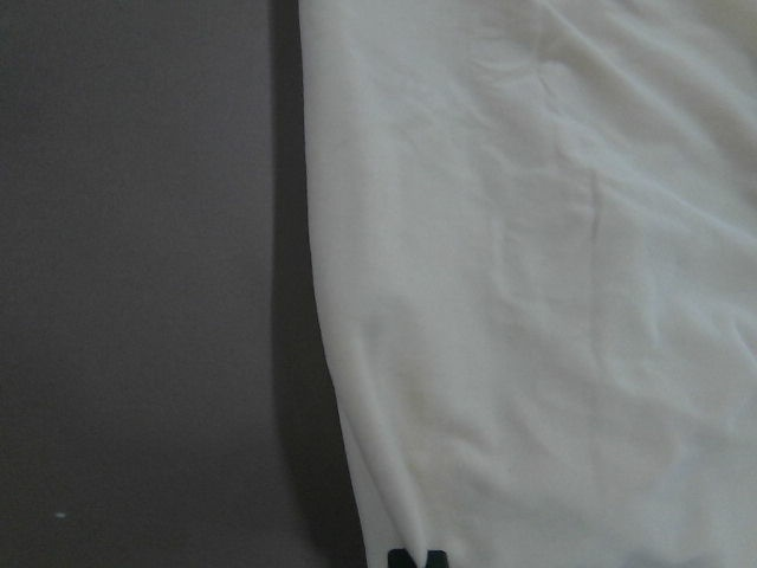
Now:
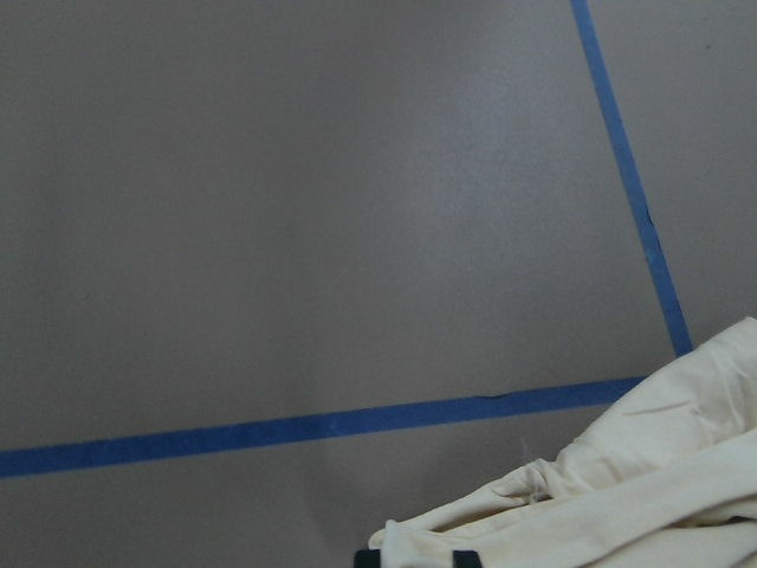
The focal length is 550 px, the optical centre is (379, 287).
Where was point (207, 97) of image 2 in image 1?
out of view
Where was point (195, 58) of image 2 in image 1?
out of view
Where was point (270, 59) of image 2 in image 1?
out of view
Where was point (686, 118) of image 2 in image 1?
out of view
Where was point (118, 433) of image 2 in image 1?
out of view
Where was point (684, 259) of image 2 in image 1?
out of view
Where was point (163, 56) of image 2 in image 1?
out of view
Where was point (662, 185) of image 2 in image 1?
out of view
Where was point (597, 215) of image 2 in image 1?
out of view
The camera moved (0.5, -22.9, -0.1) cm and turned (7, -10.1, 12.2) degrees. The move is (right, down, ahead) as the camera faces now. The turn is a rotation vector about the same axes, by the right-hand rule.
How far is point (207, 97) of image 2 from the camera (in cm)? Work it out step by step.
Same point in image 1: out of view, so can't triangulate
Estimated depth ≈ 27.4 cm
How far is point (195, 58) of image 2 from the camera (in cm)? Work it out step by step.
Same point in image 1: out of view, so can't triangulate
Estimated depth ≈ 28.0 cm
